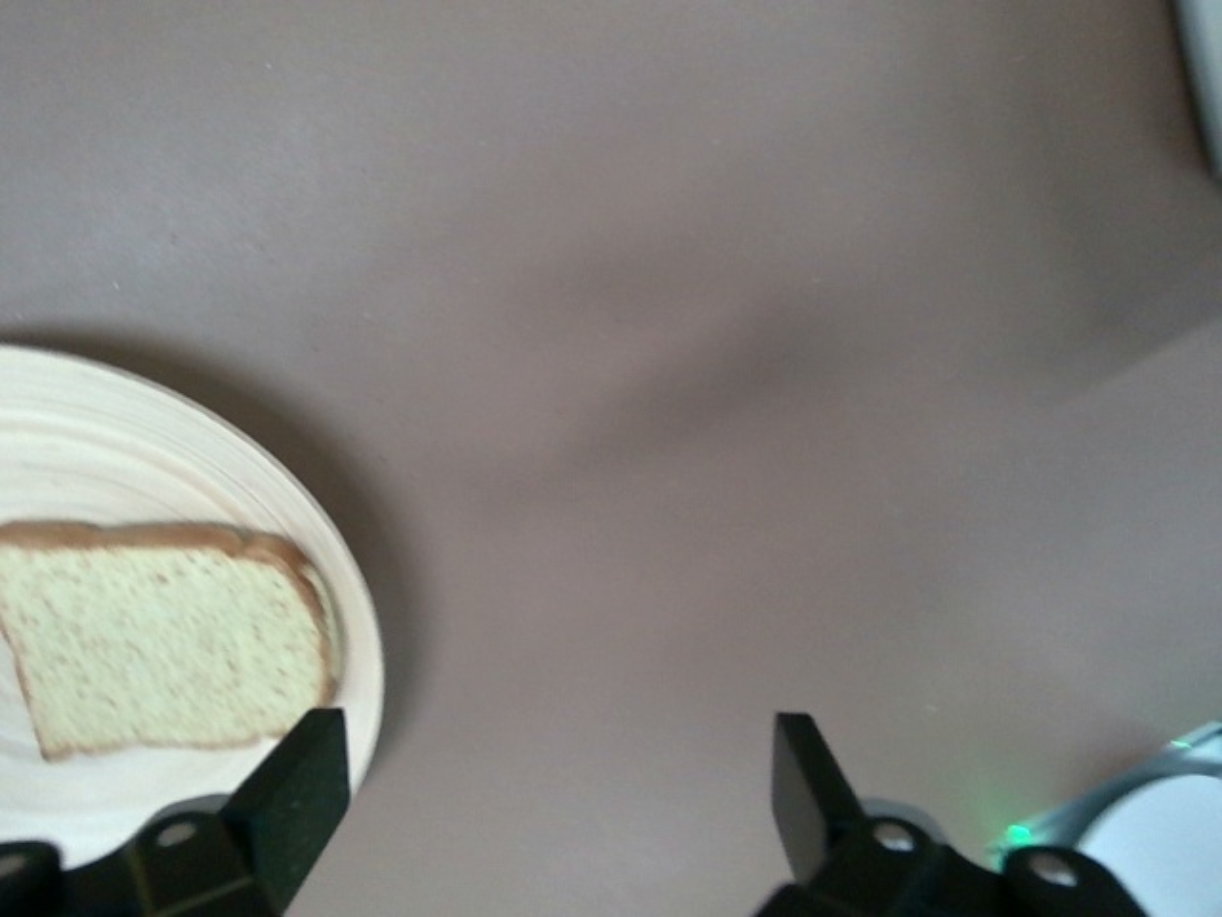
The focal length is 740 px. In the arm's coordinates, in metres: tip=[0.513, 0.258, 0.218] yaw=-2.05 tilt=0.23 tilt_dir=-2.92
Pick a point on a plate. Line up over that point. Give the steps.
Plate: at (104, 447)
Spot straight below the gripper: (523, 458)
Gap right in the picture ≈ -0.177 m
Gap up in the picture ≈ 0.024 m
Picture right, in the arm's axes = (cos(yaw), sin(yaw)) = (cos(-2.05), sin(-2.05)) = (-0.461, -0.887)
Picture up, in the arm's axes = (-sin(yaw), cos(yaw)) = (0.887, -0.461)
Move = gap right × picture right + gap up × picture up = -0.177 × (-0.461, -0.887) + 0.024 × (0.887, -0.461) = (0.103, 0.146) m
Target = tip + move = (0.513, 0.258) + (0.103, 0.146) = (0.616, 0.404) m
Distance to move = √(0.103² + 0.146²) = 0.179 m
Lined up to begin with (within 0.02 m)? 0.179 ≥ 0.02, so no
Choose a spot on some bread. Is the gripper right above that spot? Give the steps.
Bread: at (176, 635)
Spot straight below the gripper: (523, 458)
Gap right in the picture ≈ -0.159 m
Gap up in the picture ≈ -0.061 m
Picture right, in the arm's axes = (cos(yaw), sin(yaw)) = (cos(-2.05), sin(-2.05)) = (-0.461, -0.887)
Picture up, in the arm's axes = (-sin(yaw), cos(yaw)) = (0.887, -0.461)
Move = gap right × picture right + gap up × picture up = -0.159 × (-0.461, -0.887) + (-0.061) × (0.887, -0.461) = (0.019, 0.169) m
Target = tip + move = (0.513, 0.258) + (0.019, 0.169) = (0.532, 0.427) m
Distance to move = √(0.019² + 0.169²) = 0.170 m
Lined up (within 0.02 m)? 0.170 ≥ 0.02, so no
